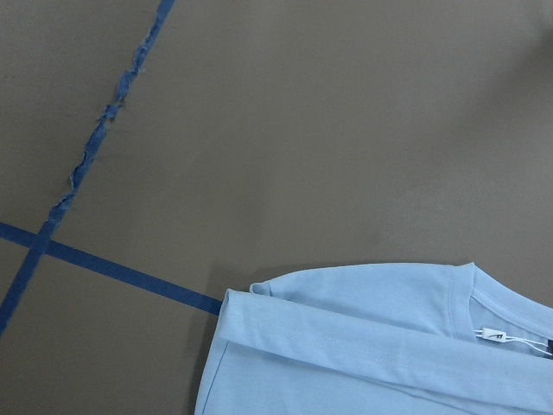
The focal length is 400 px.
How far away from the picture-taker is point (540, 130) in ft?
1.182

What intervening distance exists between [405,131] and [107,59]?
24.8 cm

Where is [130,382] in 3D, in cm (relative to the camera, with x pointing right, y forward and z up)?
(-9.6, 26.3, -11.3)

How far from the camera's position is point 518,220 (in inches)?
13.17

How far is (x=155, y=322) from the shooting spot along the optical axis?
27.4 centimetres

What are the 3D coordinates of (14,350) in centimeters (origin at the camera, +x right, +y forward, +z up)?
(-16.9, 25.8, -9.1)

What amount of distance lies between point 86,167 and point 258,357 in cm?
18.3

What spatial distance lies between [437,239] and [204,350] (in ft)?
0.647

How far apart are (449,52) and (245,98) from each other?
19.5cm

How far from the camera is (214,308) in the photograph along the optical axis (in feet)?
0.928

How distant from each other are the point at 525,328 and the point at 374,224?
14.2 cm

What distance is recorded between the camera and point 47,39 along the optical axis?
1.021 feet

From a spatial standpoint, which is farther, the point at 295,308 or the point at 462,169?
the point at 462,169

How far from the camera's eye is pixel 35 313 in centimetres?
26.5

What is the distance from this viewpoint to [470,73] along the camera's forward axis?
1.194 feet

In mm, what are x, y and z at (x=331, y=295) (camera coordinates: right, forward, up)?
(40, 294, -62)

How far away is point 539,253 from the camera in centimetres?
33.0

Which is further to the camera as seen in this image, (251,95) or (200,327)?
(251,95)

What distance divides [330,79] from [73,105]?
8.05 inches

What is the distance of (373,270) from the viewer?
30.5cm

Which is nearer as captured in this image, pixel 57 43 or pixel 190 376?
pixel 190 376
